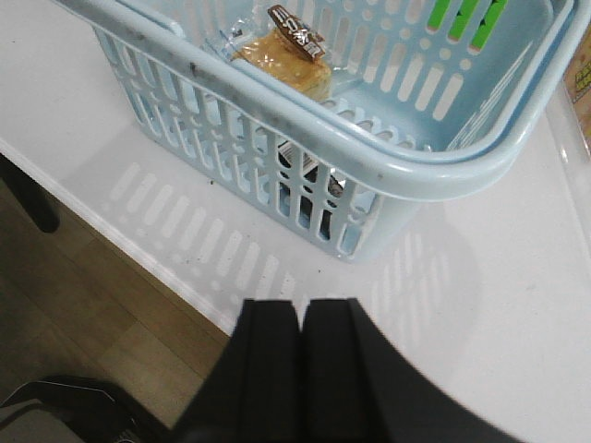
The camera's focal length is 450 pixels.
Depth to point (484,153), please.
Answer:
210 mm
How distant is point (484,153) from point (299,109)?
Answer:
88 mm
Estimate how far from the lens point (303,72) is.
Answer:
414 mm
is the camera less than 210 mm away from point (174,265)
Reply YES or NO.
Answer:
NO
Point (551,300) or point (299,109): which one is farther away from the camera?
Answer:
point (551,300)
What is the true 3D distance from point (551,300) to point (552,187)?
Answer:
116 mm
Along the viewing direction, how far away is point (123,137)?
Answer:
426 mm
